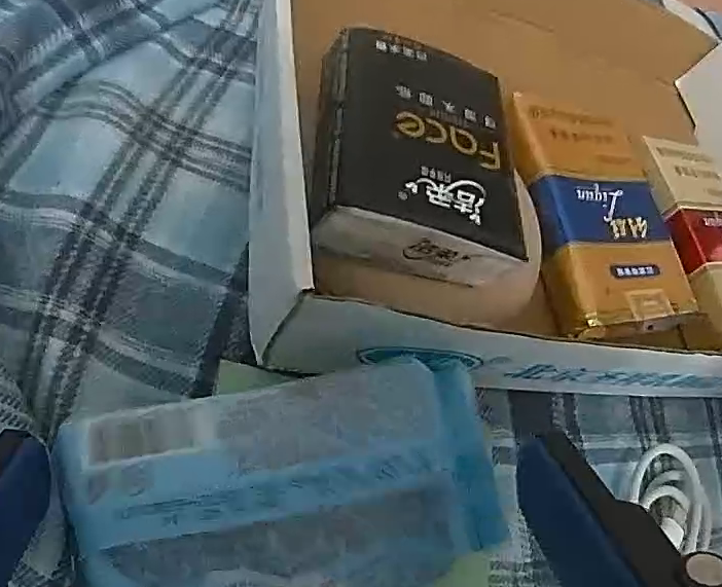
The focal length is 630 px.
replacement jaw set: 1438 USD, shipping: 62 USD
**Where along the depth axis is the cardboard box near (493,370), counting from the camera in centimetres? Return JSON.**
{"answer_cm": 15.4}

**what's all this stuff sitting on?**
Blue and white plaid fabric

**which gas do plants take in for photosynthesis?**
Carbon dioxide

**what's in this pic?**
A blue plastic-wrapped pack sits between gripper jaws on plaid fabric, next to an open cardboard box holding a black Face tissue pack and two cigarette-style packs.

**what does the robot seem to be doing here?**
It looks like it's picking up or placing packaged items around an open box.

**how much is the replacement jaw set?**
The replacement jaw set costs 1438 USD.

